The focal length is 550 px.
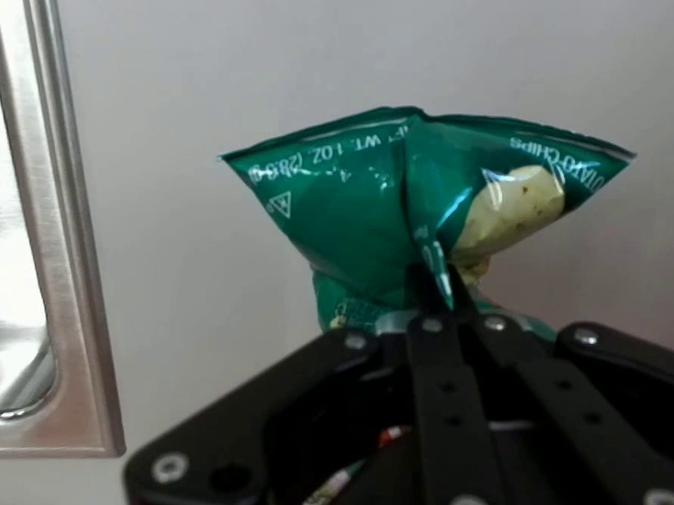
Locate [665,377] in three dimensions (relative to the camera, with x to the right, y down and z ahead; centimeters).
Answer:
(6.2, 2.4, 10.6)

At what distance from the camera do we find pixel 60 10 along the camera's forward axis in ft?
0.864

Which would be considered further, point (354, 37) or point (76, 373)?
point (76, 373)

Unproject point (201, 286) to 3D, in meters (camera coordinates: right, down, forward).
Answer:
(-0.081, 0.020, 0.329)

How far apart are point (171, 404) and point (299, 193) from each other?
262 mm

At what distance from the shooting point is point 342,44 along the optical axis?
0.897 feet

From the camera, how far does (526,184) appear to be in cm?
14.3

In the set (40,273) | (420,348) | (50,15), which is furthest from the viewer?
(40,273)

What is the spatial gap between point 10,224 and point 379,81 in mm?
226

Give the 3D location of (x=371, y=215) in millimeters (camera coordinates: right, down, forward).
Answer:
(9, -10, 148)

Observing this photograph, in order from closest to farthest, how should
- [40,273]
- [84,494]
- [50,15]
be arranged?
[50,15]
[40,273]
[84,494]

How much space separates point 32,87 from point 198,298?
0.464 ft

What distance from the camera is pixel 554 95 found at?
28.9 cm

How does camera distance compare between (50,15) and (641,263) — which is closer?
(50,15)

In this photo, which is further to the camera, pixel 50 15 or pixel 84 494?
pixel 84 494

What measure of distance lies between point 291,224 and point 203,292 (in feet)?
0.635

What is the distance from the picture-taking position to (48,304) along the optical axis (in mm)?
324

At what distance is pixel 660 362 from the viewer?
111 mm

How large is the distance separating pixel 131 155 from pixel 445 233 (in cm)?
21.1

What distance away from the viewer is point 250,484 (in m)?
0.087

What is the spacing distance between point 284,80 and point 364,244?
6.21 inches

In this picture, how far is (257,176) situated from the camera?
0.150 metres

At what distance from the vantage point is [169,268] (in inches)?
12.76
